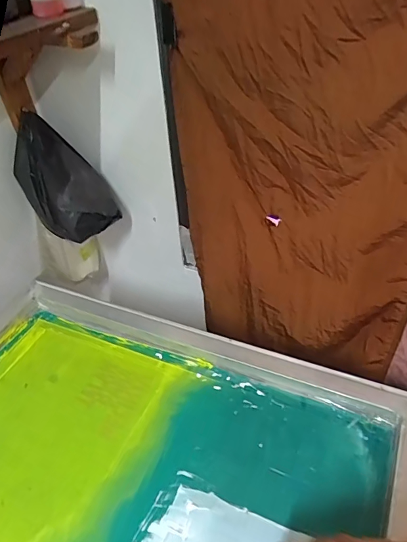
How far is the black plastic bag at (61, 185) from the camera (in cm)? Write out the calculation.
Endpoints: (21, 112), (105, 230)
Real span ≈ 27.7 cm
Apparent span = √((105 − 21)² + (230 − 112)²) = 145 px
Focal length ≈ 420 px
Depth = focal length × real span / apparent span = 420 × 27.7 / 145 = 80.2 cm
